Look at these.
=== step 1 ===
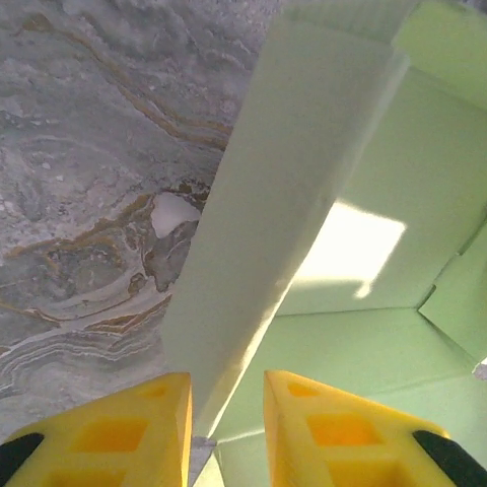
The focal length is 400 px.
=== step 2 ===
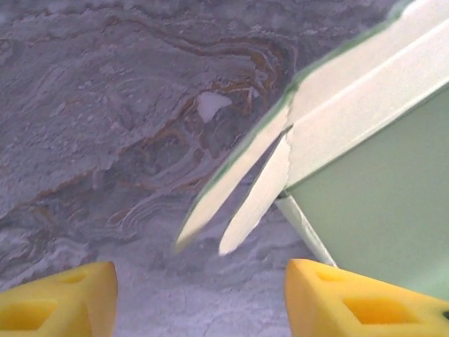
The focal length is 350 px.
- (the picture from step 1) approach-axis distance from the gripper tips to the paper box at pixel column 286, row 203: 1.2 centimeters
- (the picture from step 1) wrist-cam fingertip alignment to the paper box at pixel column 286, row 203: 1.3 centimeters to the right, then 4.3 centimeters up
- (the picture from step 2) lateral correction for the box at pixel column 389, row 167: right
